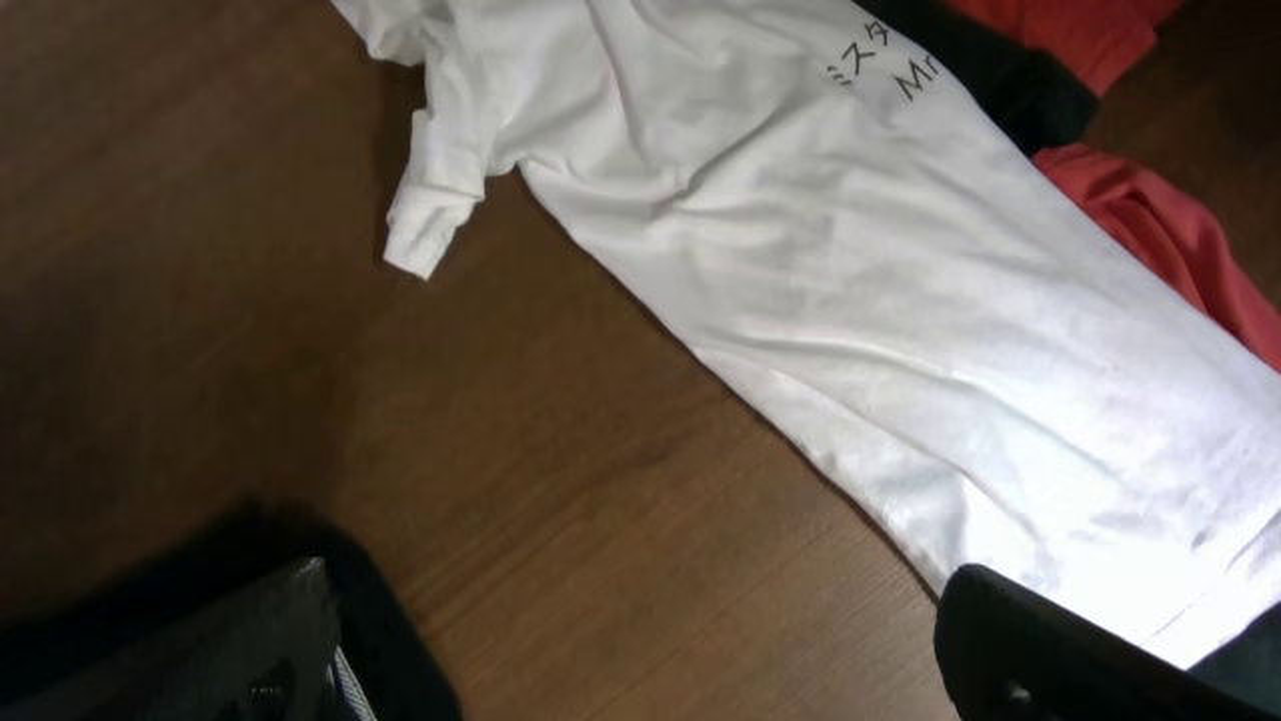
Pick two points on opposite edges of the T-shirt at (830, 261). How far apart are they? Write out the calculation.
Actual size ≈ 18.5 cm
Edge pixels: (746, 402), (946, 71)
Size in the image = √((946 − 746)² + (402 − 71)²) = 387 px
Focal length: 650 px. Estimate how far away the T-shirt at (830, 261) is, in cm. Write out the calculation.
Depth = focal length × actual size / size in the image = 650 × 18.5 / 387 = 31.1 cm
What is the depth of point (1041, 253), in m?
0.30
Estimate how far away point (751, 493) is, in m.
0.31
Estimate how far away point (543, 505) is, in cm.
30.9
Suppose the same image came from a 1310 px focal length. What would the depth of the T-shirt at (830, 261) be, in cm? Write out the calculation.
Depth = focal length × actual size / size in the image = 1310 × 18.5 / 387 = 62.6 cm
